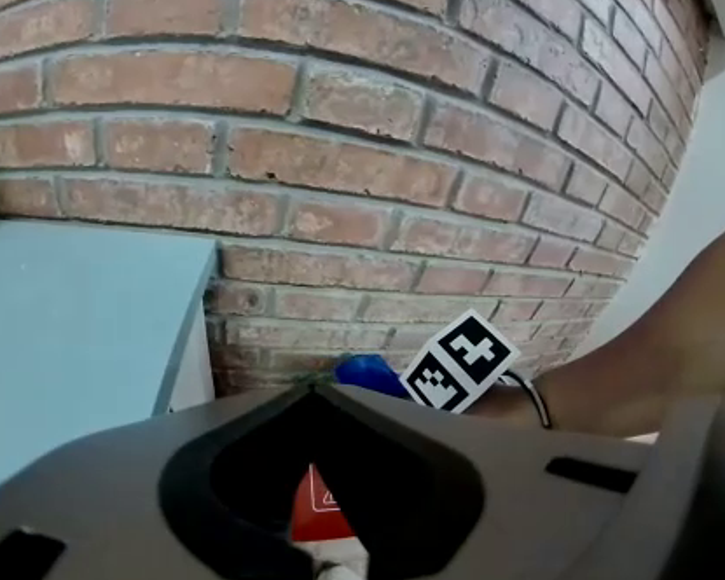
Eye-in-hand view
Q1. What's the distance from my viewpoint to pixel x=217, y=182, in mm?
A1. 206 mm.

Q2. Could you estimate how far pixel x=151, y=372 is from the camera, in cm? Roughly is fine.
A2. 12 cm.

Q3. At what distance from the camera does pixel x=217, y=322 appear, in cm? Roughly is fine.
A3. 31 cm.

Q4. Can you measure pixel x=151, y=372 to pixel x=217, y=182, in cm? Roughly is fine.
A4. 17 cm.

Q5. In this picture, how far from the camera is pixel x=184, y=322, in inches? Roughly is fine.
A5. 6 in.

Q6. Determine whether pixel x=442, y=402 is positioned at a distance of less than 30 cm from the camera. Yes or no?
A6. Yes.

